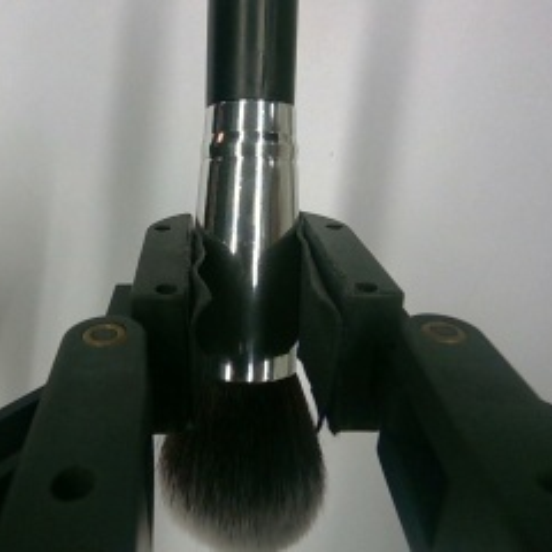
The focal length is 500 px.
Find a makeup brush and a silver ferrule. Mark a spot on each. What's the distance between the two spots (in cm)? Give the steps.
Makeup brush: at (240, 465), depth ≈ 8.7 cm
Silver ferrule: at (247, 180), depth ≈ 8.4 cm
Offset across the image ≈ 4.9 cm
Depth offset = 8.7 - 8.4 = 0.3 cm
Total distance = sqrt(offset across the image^2 + depth offset^2) = sqrt(4.9^2 + 0.3^2) = 4.9 cm
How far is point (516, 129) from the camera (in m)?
0.199
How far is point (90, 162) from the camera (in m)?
0.207
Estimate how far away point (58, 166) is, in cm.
20.8
